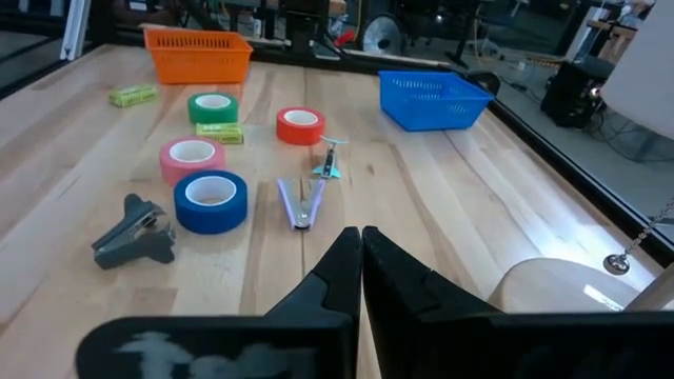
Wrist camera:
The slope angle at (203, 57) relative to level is 84 degrees.
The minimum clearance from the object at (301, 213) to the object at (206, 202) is 3.1 cm.
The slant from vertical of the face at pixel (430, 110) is 0 degrees.
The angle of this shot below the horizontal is 36 degrees.
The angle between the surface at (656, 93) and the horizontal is 68 degrees.
